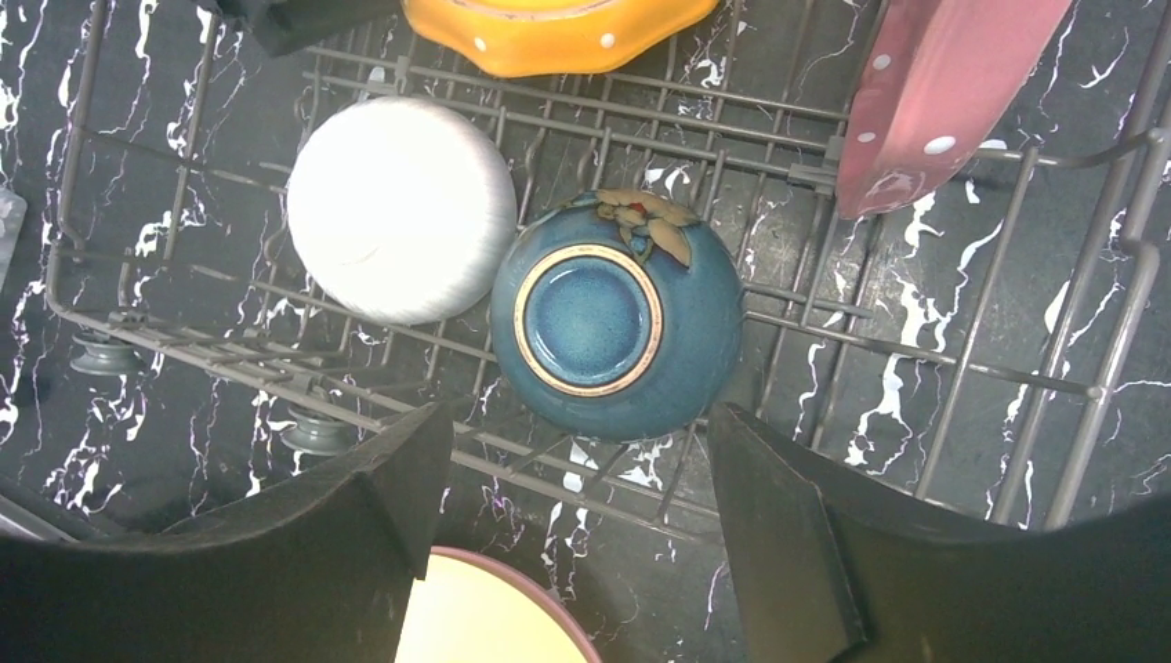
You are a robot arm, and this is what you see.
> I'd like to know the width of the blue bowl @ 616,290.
0.11m
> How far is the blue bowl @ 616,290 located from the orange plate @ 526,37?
0.12m
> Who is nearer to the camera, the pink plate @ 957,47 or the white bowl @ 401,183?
the pink plate
